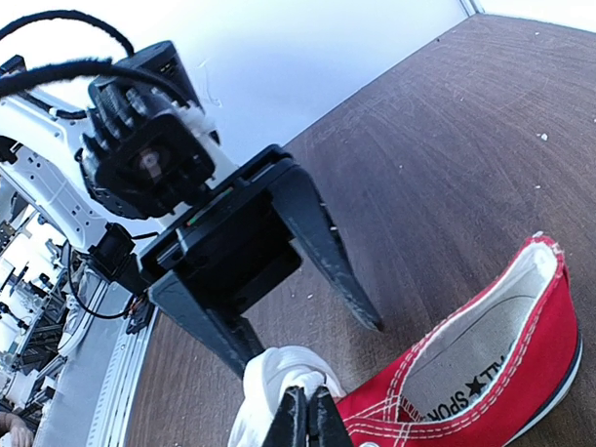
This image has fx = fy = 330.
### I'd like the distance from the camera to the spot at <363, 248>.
10.8 in.

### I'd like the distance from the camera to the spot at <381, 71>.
21.2 in.

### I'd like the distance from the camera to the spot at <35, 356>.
91.6 in.

